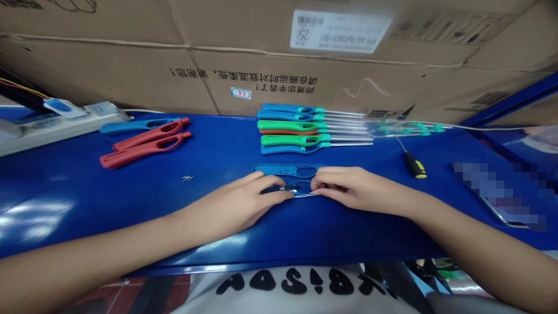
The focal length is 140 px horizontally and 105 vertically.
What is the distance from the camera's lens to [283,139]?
29.0 centimetres

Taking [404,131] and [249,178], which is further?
[404,131]

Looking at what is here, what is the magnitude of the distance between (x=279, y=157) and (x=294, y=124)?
0.096m

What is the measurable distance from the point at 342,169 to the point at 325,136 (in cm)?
14.7

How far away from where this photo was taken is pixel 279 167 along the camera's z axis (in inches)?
10.83

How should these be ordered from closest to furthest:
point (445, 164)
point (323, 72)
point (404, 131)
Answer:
point (323, 72), point (445, 164), point (404, 131)

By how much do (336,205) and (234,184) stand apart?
0.163 metres

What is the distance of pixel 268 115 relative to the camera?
31.1cm

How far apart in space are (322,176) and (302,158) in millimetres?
101

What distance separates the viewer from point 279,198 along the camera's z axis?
18.9 centimetres

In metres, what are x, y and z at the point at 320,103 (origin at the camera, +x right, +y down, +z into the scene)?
(0.094, -0.177, 0.350)

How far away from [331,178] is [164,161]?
12.13 inches

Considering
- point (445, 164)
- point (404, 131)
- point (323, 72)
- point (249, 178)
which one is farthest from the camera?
point (404, 131)

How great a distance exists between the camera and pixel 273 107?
330mm

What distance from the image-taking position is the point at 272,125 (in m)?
0.279

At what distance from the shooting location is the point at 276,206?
22.2 cm

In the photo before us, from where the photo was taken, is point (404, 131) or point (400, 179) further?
point (404, 131)

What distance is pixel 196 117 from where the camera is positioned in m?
0.369

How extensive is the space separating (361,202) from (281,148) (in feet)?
0.605

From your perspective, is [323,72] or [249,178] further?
[323,72]

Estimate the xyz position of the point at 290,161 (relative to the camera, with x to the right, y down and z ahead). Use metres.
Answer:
(0.014, 0.013, 0.290)

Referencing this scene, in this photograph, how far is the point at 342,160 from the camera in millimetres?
305

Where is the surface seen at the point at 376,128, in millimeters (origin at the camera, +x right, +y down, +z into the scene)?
(254, -103, 380)
